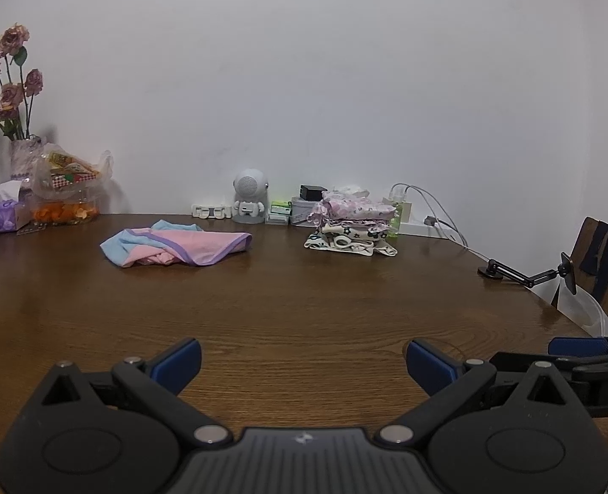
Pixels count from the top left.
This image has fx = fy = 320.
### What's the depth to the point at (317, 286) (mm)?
455 mm

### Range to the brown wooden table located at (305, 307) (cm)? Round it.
39 cm

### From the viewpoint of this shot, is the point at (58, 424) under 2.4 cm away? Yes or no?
No

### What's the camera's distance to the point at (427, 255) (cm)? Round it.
66 cm

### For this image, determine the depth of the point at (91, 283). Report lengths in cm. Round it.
38 cm

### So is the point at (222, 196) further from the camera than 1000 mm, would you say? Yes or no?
No

